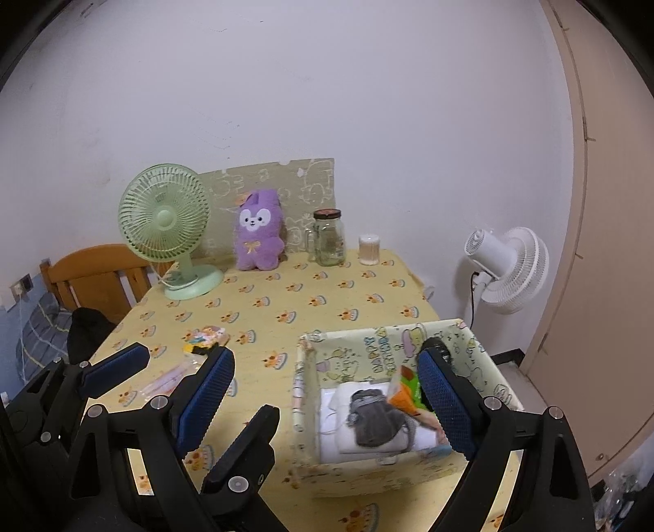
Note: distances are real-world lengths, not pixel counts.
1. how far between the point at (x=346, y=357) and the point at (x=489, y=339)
107.2 centimetres
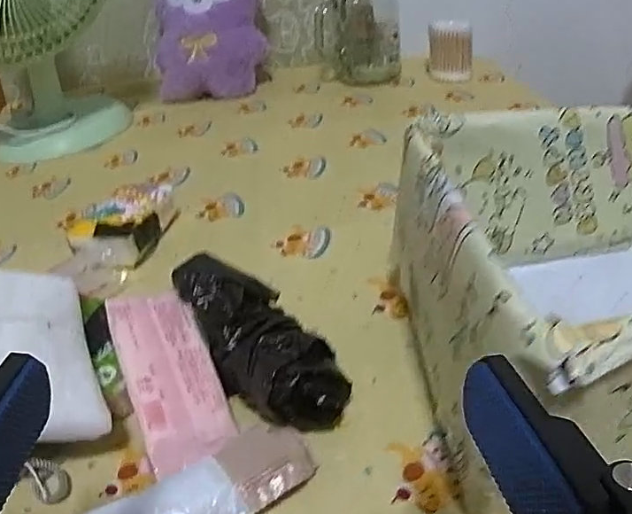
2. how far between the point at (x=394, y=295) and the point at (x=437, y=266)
11.0 centimetres
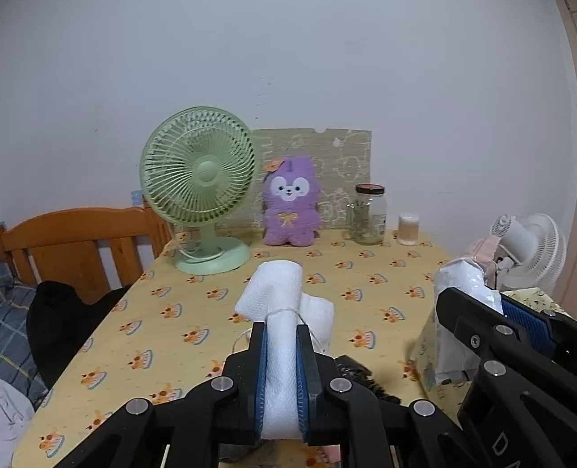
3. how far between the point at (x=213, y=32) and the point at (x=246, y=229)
56.7 centimetres
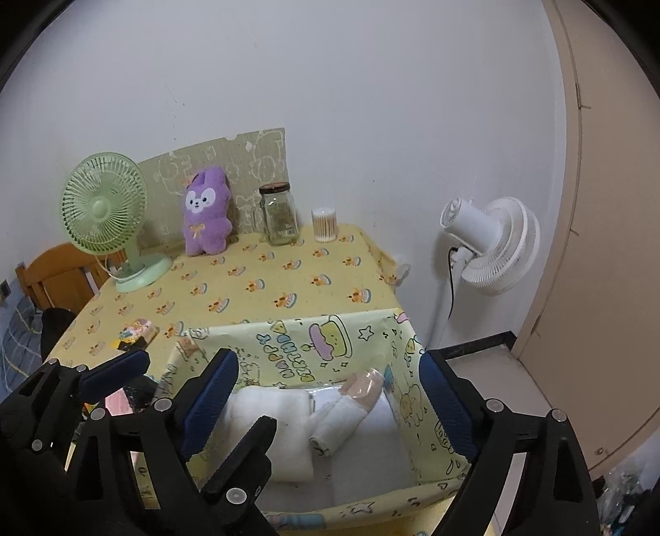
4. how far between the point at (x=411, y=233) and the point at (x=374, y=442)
65.1 centimetres
